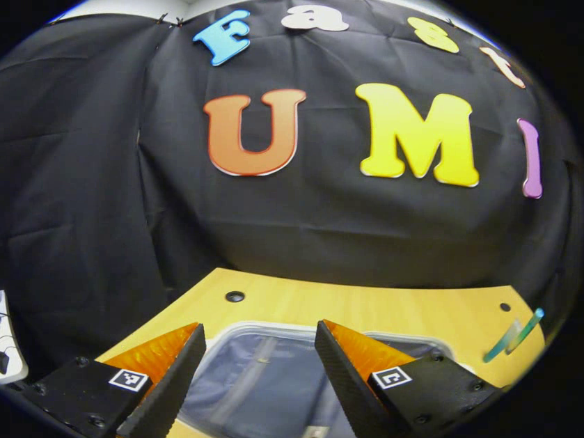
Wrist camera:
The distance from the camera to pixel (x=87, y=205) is 449mm.
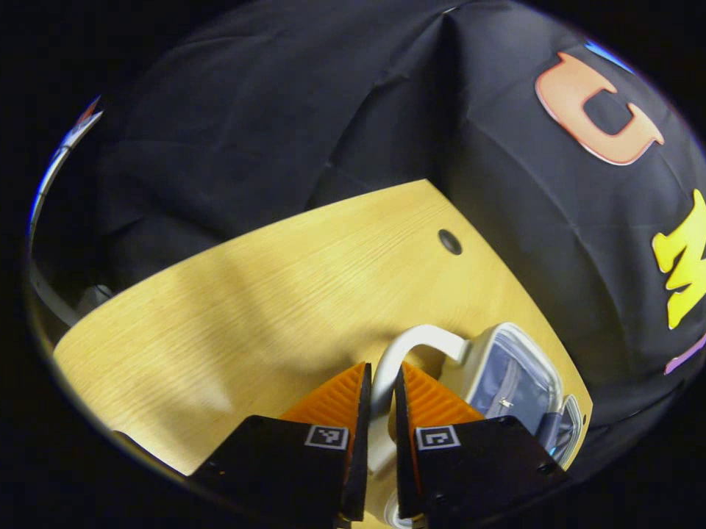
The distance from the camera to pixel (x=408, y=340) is 144mm.
